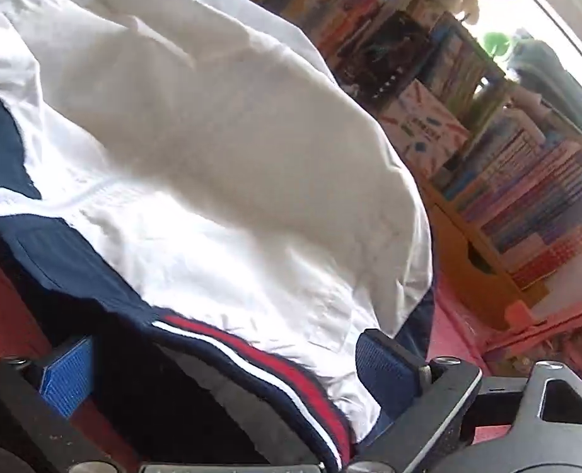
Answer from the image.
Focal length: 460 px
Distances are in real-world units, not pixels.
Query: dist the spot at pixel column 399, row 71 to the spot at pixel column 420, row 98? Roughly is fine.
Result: 0.06 metres.
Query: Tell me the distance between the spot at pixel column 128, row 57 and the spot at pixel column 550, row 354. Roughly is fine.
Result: 0.57 metres.
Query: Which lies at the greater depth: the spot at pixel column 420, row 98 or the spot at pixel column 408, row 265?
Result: The spot at pixel column 420, row 98.
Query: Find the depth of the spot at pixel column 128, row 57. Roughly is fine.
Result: 0.26 metres.
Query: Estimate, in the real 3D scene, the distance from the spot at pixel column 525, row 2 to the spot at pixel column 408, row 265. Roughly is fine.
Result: 0.67 metres.
